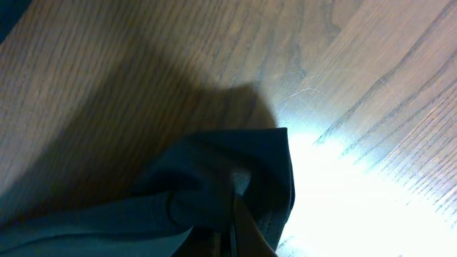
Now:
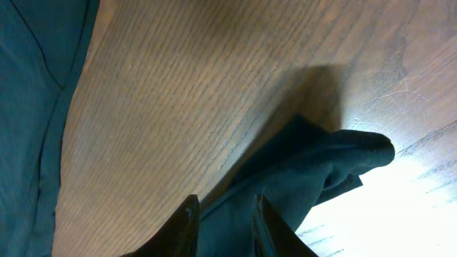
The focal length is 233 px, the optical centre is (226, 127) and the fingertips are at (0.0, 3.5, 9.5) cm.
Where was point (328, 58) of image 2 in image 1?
[240, 66]
